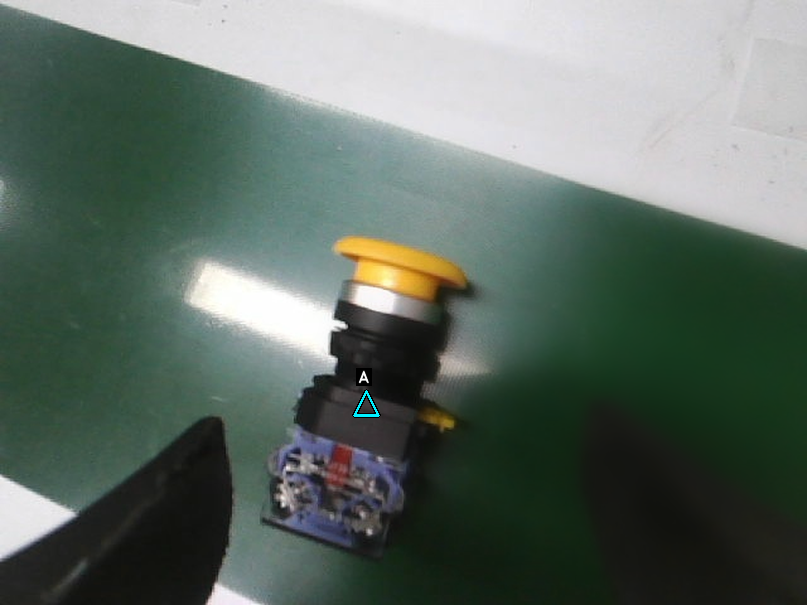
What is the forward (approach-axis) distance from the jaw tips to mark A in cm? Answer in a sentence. The forward distance from the fingertips along the gripper's pointing direction to mark A is 3.6cm.
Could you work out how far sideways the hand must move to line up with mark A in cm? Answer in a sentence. Relative to the jaws, the side-to-side position of mark A is 1.1cm to the left.
